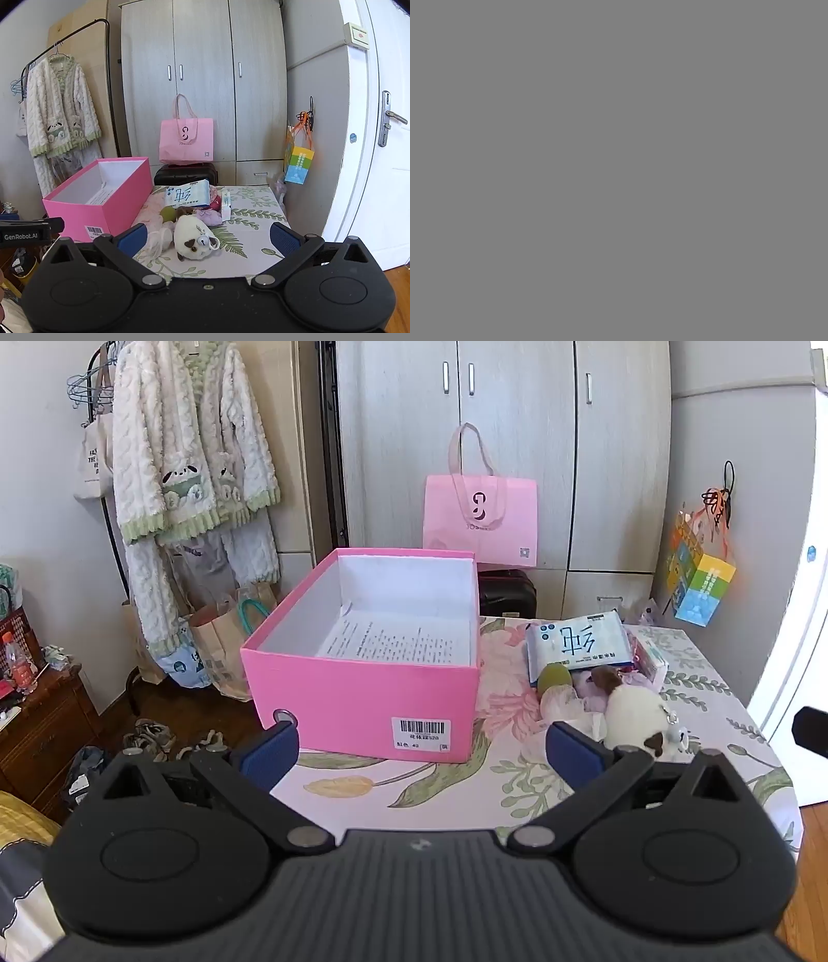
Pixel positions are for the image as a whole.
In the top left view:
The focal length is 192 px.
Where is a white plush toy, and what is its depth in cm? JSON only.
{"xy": [195, 238], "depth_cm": 32.2}
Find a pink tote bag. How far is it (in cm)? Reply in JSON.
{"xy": [186, 140], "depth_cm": 107.0}
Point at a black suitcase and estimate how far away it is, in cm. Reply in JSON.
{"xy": [186, 174], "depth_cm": 106.0}
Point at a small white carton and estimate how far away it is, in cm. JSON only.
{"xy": [226, 206], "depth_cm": 43.2}
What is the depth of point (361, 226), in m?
0.652
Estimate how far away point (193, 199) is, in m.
0.453
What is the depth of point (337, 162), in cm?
60.3
